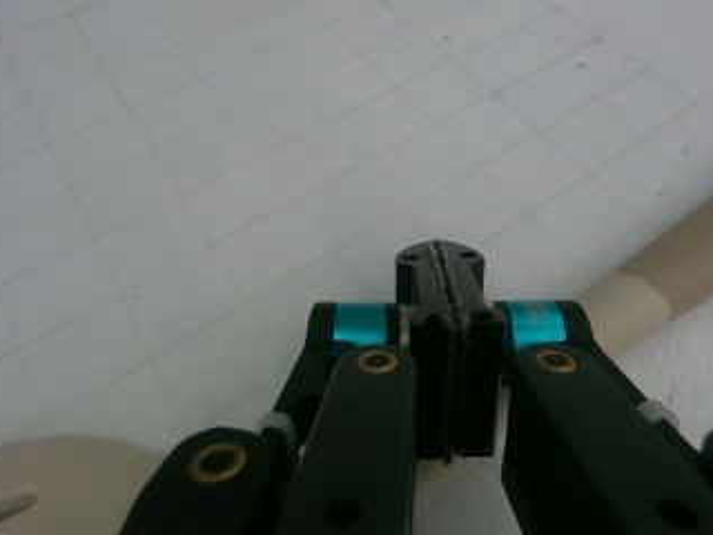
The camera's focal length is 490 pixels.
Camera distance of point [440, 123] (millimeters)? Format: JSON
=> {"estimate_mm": 143}
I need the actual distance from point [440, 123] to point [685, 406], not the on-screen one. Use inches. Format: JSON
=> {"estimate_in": 3.8}
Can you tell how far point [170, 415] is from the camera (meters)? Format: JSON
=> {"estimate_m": 0.105}
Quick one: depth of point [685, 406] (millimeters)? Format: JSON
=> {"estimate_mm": 100}
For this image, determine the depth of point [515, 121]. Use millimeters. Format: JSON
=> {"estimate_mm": 142}
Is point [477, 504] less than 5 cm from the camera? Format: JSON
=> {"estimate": false}
